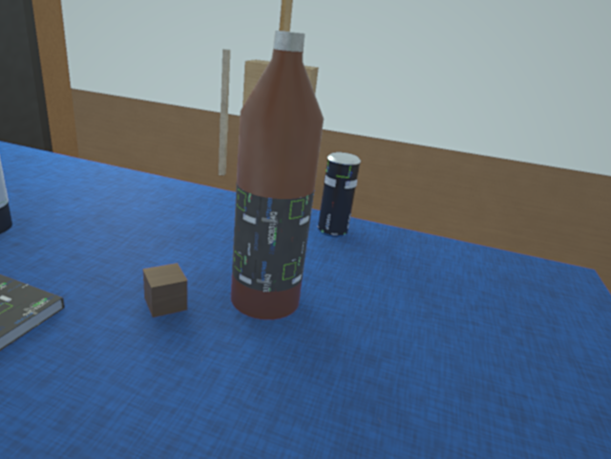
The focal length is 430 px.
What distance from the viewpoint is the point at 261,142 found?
42.2 centimetres

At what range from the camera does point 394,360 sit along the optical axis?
1.567 ft

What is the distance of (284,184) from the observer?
0.439 meters

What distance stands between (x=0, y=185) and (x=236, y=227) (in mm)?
384

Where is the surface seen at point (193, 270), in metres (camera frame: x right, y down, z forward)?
(-0.156, 0.056, 0.588)

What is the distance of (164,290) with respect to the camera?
0.479 m

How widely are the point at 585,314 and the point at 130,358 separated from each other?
0.587 meters

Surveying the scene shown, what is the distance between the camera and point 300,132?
42.0 cm

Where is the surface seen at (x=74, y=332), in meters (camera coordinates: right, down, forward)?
(-0.249, 0.111, 0.447)

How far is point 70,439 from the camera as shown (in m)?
0.337

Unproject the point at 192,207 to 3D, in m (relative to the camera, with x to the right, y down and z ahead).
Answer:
(-0.208, -0.039, 0.776)

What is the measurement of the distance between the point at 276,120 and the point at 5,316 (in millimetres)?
349

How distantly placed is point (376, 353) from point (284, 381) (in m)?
0.114

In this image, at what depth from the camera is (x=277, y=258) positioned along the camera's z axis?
1.562 feet

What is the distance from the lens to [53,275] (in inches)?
21.01

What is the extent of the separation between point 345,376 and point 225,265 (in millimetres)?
247

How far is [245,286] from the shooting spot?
1.631ft
